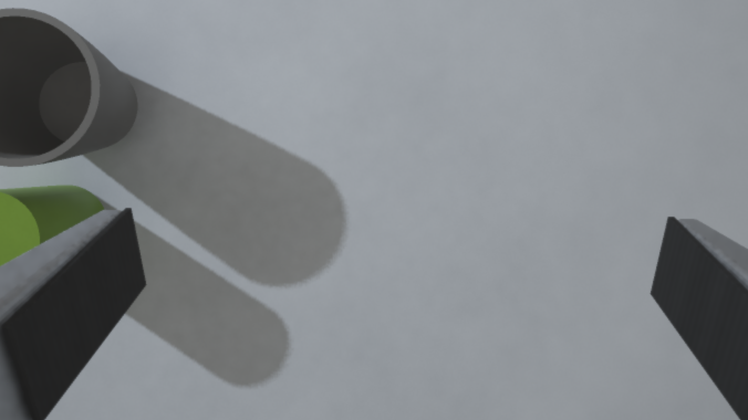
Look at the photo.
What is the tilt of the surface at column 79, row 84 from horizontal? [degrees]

0 deg

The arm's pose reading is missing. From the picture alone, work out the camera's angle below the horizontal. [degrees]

84 deg

